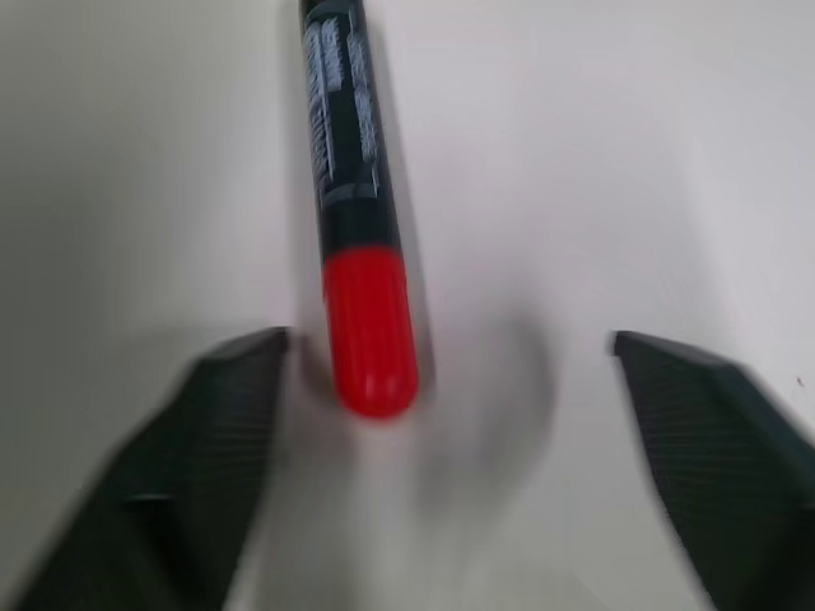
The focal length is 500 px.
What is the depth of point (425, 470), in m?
0.103
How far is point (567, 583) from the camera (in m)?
0.095
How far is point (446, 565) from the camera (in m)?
0.096
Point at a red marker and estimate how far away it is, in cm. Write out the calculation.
Pixel: (363, 267)
Endpoints: (319, 212), (392, 202)
Size in pixels = sqrt((392 - 319)^2 + (212 - 202)^2) = 74 px
Real size: about 1.6 cm
Depth = focal length * real size / size in pixels = 500 * 1.6 / 74 = 10.8 cm
